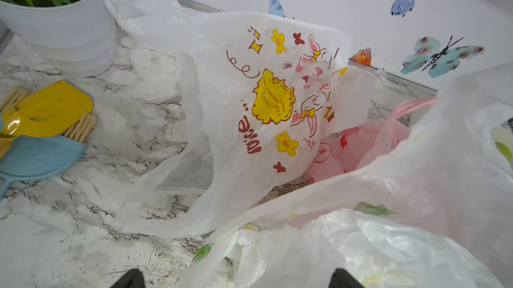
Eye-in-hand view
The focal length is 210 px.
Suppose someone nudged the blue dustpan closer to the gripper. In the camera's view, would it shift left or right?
right
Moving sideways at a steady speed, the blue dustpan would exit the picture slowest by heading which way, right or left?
right
